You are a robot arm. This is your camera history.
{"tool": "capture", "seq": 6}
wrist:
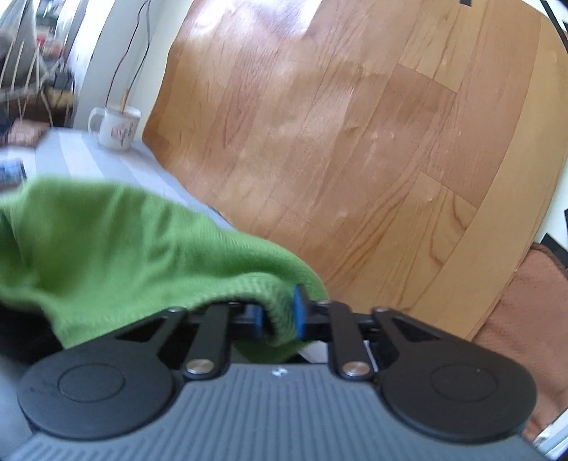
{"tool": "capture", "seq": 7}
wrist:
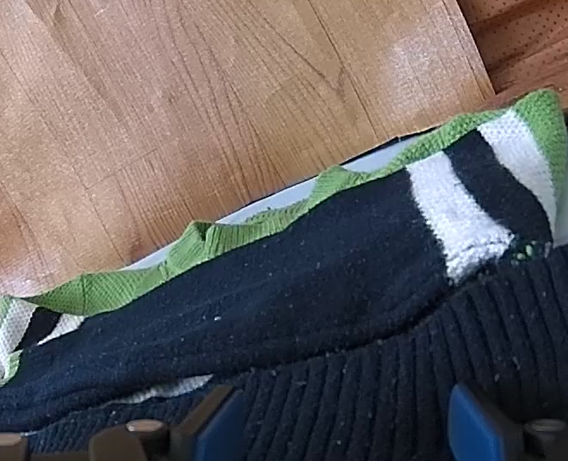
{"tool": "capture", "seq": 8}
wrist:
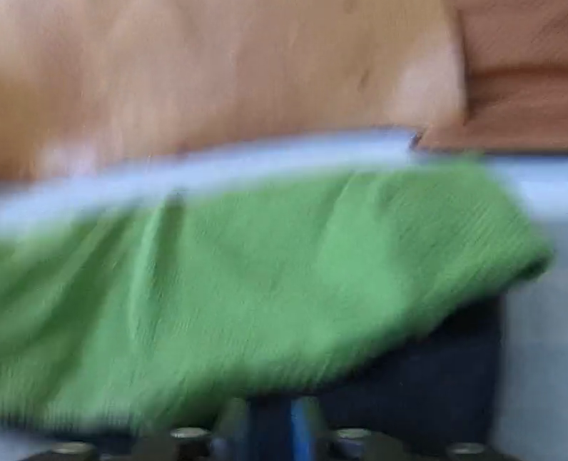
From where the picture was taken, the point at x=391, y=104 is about 49.5 cm away.
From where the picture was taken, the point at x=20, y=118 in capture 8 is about 66.4 cm away.
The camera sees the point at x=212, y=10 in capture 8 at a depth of 54.2 cm.
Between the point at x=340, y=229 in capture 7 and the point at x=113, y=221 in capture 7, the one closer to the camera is the point at x=340, y=229 in capture 7.
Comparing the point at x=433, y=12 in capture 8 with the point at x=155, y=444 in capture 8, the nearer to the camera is the point at x=155, y=444 in capture 8.
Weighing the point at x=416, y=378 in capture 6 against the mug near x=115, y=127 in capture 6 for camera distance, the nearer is the point at x=416, y=378 in capture 6.
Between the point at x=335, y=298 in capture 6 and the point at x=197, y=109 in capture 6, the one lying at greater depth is the point at x=197, y=109 in capture 6.
